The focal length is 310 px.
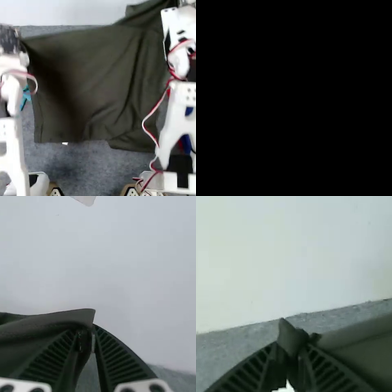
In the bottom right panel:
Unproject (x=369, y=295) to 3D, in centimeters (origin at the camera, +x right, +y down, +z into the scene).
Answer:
(11.6, 0.3, 46.4)

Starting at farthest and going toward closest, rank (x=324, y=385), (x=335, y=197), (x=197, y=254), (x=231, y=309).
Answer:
1. (x=231, y=309)
2. (x=197, y=254)
3. (x=335, y=197)
4. (x=324, y=385)

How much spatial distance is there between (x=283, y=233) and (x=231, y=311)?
0.528 ft

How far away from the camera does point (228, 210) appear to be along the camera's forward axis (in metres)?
0.40

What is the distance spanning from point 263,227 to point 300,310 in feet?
0.49

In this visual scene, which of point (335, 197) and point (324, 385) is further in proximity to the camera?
point (335, 197)

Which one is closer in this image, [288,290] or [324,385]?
[324,385]

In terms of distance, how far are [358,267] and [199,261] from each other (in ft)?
0.74

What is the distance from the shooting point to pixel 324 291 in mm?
464

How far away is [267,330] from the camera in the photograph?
0.49 metres

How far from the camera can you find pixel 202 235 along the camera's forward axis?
41.8 cm

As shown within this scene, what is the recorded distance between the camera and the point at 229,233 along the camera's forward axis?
41.5cm

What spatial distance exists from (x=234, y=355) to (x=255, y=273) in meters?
0.13

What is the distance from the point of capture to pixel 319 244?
16.51 inches

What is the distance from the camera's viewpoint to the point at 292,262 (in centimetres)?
43.6

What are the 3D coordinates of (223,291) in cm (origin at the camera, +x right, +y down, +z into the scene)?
(-10.7, -0.3, 47.2)

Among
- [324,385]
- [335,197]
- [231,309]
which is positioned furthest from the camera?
[231,309]

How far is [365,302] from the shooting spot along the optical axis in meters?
0.47

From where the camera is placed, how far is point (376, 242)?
414mm

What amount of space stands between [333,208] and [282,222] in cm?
6.8

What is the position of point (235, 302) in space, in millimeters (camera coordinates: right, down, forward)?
(-91, 13, 483)

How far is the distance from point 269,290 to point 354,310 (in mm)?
133
